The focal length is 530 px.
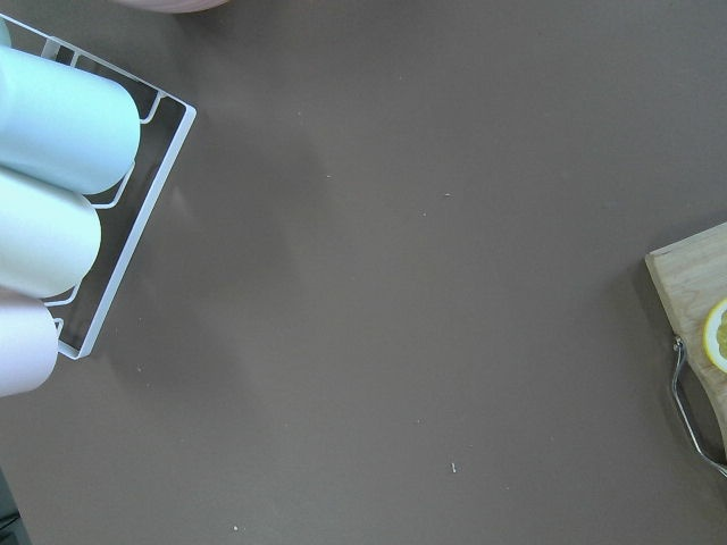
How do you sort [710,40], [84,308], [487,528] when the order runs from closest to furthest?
[710,40]
[487,528]
[84,308]

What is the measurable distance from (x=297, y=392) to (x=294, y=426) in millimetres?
28

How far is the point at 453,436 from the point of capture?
1.317ft

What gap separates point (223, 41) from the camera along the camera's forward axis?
40.2 cm

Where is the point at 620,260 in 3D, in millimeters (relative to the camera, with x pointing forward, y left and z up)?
(374, -182, 11)

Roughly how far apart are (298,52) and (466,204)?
16.9 cm

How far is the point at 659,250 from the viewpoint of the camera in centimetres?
36.3

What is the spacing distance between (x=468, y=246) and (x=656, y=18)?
0.652ft

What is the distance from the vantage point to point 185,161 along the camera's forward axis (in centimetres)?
41.5

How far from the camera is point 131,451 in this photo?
0.442 m

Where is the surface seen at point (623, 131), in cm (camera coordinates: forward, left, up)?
(36.7, -18.0, 10.0)

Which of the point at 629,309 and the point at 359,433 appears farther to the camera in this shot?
the point at 359,433

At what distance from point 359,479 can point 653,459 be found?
0.218 metres

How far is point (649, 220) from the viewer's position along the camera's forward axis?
1.210 ft

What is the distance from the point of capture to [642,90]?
14.27 inches

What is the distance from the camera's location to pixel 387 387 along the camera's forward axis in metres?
0.406

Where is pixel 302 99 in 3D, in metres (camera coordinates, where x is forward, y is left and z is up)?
(0.397, 0.046, 0.133)

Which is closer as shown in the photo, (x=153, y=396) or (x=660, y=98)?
(x=660, y=98)

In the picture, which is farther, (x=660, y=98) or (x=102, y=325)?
(x=102, y=325)

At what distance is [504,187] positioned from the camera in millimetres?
381

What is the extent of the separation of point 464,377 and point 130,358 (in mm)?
271

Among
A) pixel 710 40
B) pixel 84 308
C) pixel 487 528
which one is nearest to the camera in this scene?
pixel 710 40

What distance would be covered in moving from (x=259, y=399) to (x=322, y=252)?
128 mm
